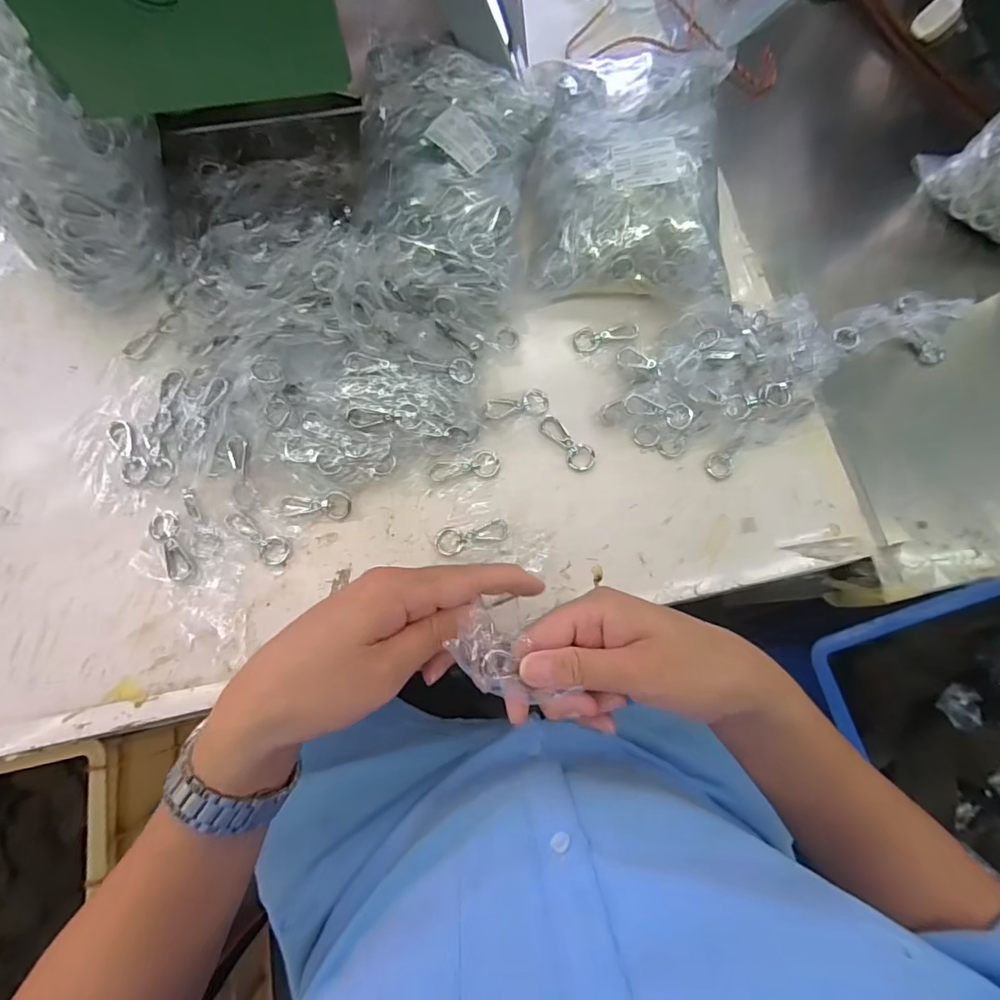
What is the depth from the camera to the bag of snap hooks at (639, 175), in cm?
43.4
